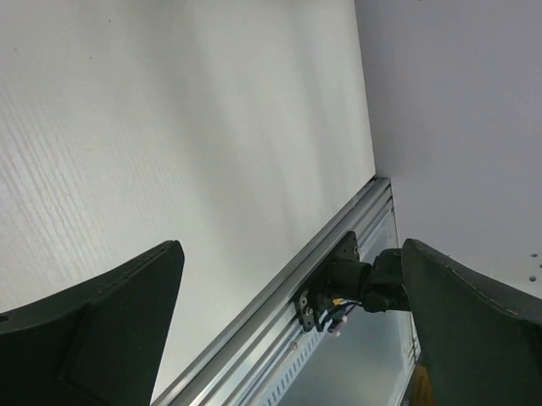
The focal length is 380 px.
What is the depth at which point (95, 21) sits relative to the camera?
29.8cm

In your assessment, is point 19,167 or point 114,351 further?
point 19,167

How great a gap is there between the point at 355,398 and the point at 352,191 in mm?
420

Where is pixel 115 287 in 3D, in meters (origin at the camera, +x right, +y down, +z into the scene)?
(-0.039, 0.021, 0.098)

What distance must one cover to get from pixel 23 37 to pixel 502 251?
83.7 centimetres

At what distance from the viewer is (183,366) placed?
394 millimetres

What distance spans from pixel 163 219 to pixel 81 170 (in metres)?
0.087

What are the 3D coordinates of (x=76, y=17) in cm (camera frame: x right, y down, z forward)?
(-14.4, -13.8, 28.7)

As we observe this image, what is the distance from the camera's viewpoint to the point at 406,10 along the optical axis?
2.168ft

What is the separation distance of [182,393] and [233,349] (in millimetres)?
80

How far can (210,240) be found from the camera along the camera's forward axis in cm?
41.2

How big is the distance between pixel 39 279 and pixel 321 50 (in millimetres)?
476

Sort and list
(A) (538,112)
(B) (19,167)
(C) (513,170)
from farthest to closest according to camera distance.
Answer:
(C) (513,170) → (A) (538,112) → (B) (19,167)

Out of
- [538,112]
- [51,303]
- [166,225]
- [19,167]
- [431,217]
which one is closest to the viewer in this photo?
[51,303]

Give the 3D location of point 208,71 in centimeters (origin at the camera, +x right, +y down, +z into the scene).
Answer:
(-6.4, -13.5, 39.4)

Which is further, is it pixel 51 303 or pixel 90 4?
pixel 90 4

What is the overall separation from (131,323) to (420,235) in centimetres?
82.9

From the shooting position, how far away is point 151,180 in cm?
34.8

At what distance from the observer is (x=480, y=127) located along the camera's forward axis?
0.677 metres

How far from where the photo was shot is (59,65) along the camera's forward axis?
0.917 feet

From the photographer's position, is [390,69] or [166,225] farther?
[390,69]

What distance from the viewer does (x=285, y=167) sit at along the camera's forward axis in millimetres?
514

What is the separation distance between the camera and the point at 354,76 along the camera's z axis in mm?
668
